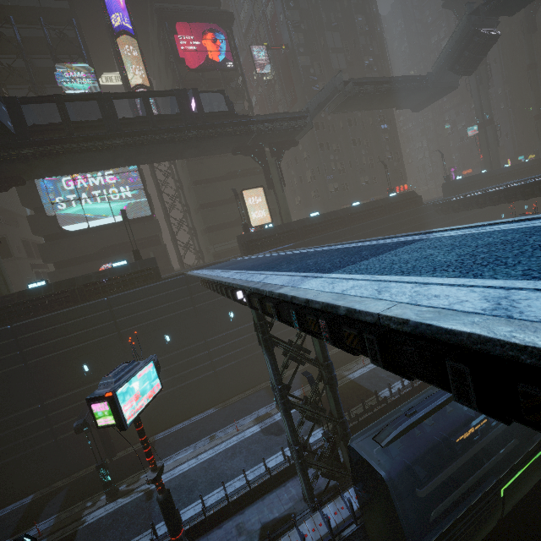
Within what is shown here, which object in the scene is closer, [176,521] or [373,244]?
[373,244]

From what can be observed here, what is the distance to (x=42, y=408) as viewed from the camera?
19.4m

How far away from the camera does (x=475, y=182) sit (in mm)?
37750

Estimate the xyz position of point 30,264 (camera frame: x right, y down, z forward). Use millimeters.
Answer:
(-29950, -790, 33688)

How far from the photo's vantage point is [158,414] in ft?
73.6

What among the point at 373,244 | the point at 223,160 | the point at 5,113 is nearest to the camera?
the point at 373,244

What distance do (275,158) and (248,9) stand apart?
34.8m

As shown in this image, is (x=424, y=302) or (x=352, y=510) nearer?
(x=424, y=302)

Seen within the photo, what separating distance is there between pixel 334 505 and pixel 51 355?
808 inches

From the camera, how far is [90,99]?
20828 millimetres

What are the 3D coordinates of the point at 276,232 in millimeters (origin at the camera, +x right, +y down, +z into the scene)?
(623, -3698, 26594)

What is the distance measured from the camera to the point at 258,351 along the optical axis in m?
25.5

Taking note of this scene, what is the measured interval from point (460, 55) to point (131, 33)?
37.7m

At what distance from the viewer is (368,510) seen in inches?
411

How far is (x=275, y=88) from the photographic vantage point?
43844mm

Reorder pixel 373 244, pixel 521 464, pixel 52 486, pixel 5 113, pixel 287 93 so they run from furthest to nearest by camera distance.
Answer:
pixel 287 93 > pixel 52 486 > pixel 5 113 > pixel 521 464 > pixel 373 244

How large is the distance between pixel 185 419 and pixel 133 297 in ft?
37.4

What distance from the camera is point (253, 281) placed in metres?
6.95

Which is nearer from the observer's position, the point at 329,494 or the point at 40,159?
the point at 329,494

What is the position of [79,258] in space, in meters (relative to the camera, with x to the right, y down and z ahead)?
(-21.39, -1.37, 30.22)

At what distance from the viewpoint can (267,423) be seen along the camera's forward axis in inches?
786

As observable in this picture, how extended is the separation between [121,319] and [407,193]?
1331 inches

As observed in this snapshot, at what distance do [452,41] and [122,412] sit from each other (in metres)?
46.3
